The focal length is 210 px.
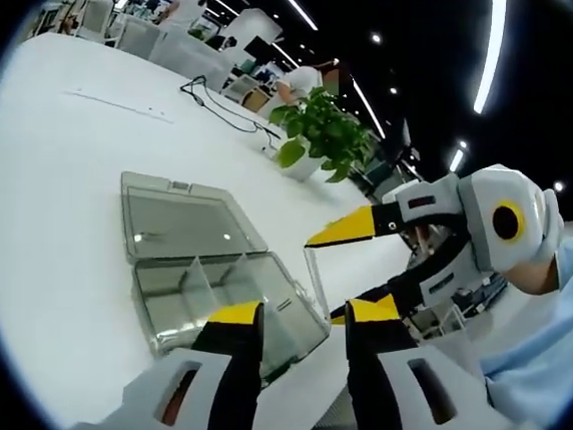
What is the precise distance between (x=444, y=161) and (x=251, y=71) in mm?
4792

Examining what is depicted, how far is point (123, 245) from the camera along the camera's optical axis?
15.9cm

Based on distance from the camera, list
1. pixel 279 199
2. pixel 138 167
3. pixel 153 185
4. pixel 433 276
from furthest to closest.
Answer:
pixel 279 199 > pixel 138 167 > pixel 153 185 > pixel 433 276

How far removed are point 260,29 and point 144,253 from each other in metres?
5.638

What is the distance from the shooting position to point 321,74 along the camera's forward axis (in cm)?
137.8

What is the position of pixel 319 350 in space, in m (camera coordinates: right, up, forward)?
(0.038, -0.171, 0.225)

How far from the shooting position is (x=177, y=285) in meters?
0.171

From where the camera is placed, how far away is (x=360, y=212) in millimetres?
132

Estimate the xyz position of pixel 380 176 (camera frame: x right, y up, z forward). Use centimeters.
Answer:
(93.3, 38.1, 194.8)

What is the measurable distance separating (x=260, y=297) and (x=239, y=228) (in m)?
0.091

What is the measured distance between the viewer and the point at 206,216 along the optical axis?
24.2 cm

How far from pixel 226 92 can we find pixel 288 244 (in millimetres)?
2732

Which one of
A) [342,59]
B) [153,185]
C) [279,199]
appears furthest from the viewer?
[342,59]

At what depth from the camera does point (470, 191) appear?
0.110m

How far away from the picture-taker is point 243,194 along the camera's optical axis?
393 mm

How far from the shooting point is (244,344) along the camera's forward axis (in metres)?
0.070

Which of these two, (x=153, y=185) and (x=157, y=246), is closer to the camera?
(x=157, y=246)

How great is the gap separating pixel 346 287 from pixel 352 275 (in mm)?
66

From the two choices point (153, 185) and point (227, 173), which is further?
point (227, 173)

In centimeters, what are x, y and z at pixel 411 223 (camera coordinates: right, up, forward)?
(8.6, -0.6, 12.9)

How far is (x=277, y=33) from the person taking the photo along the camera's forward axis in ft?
12.758

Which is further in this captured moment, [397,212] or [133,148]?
[133,148]

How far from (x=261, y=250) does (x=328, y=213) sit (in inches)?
17.65
